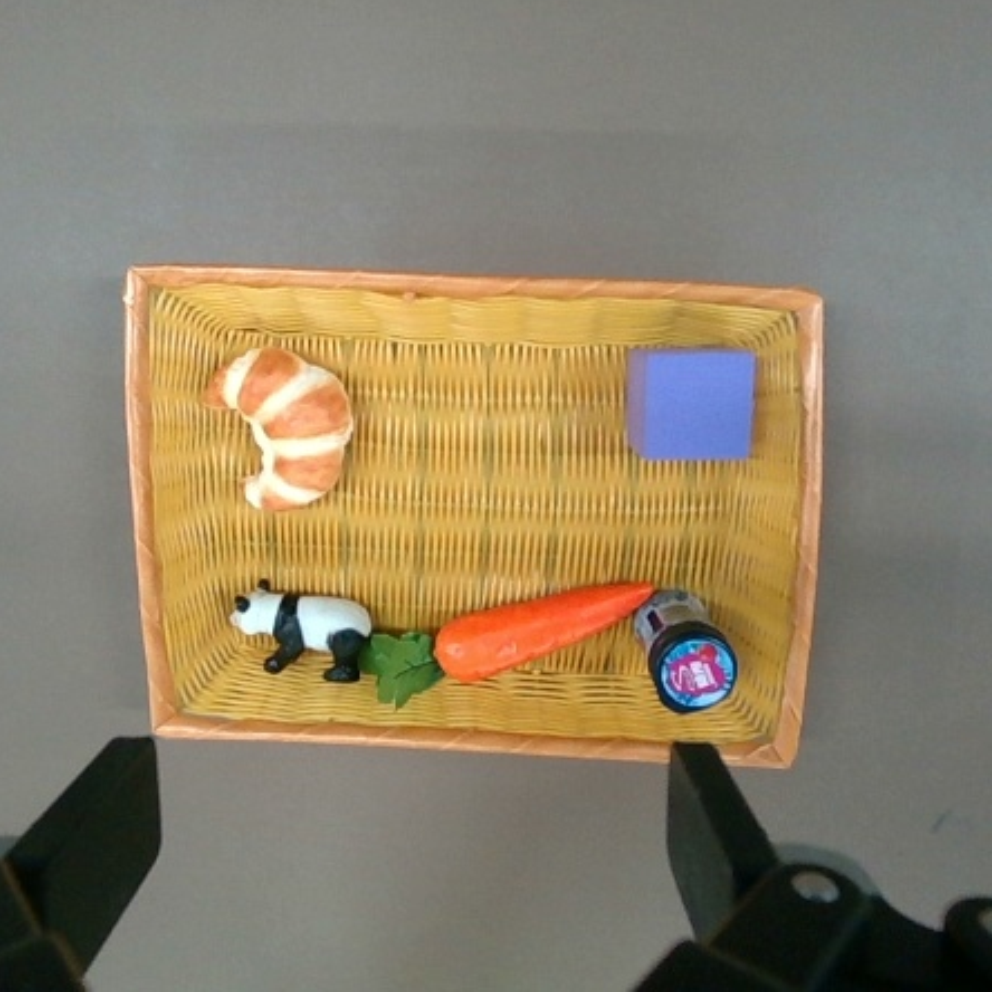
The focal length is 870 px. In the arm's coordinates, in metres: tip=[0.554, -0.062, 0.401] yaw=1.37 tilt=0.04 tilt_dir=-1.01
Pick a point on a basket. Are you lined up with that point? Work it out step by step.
Basket: pixel (492, 488)
Spot straight below the gripper: (470, 489)
Gap right in the picture ≈ 0.014 m
Gap up in the picture ≈ 0.000 m
Picture right, in the arm's axes = (cos(yaw), sin(yaw)) = (cos(1.37), sin(1.37)) = (0.199, 0.980)
Picture up, in the arm's axes = (-sin(yaw), cos(yaw)) = (-0.980, 0.199)
Move = gap right × picture right + gap up × picture up = 0.014 × (0.199, 0.980) + 0.000 × (-0.980, 0.199) = (0.003, 0.014) m
Goal = tip + move = (0.554, -0.062) + (0.003, 0.014) = (0.557, -0.048) m
Distance to move = √(0.003² + 0.014²) = 0.014 m
Lined up (within 0.02 m)? 0.014 < 0.02, so yes
